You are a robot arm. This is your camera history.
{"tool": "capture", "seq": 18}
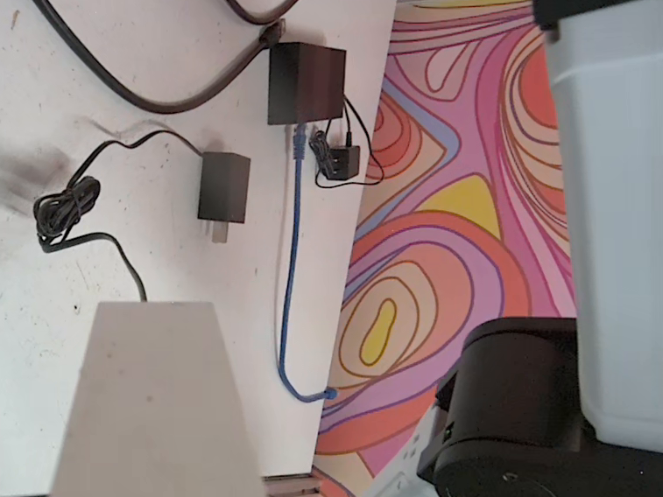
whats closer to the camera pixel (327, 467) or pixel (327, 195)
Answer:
The closer one is pixel (327, 195).
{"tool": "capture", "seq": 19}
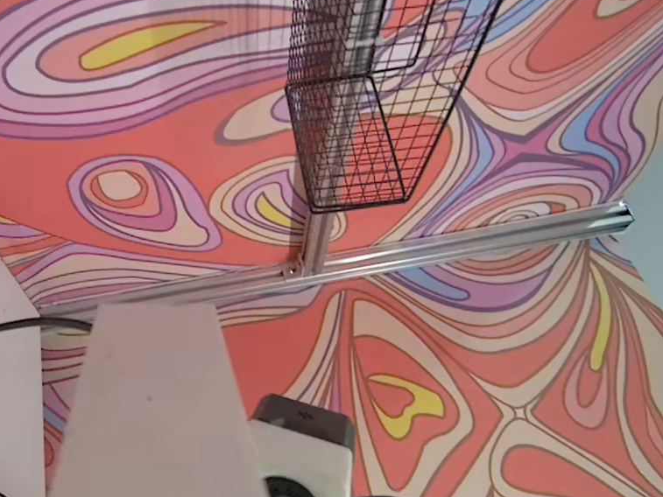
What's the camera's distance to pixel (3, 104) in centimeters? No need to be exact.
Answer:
Looks like 55 cm.
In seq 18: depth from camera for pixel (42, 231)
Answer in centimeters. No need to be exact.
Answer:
Estimated at 27 cm.
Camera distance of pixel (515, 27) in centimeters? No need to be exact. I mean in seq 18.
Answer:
About 99 cm.
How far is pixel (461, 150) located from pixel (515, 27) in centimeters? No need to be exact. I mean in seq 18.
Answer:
The distance is about 19 cm.
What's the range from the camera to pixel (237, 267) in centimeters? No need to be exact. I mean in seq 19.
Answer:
I'd estimate 96 cm.
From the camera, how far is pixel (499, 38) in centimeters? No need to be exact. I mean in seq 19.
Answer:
75 cm from the camera.
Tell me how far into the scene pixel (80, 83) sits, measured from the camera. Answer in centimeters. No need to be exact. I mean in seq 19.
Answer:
Close to 57 cm.
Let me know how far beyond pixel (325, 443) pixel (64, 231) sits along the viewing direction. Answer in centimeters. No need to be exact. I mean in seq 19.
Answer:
My estimate is 58 cm.
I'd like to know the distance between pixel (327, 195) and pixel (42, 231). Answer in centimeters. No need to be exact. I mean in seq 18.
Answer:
~50 cm
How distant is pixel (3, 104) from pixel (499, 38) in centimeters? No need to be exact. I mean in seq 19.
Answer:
Roughly 55 cm.
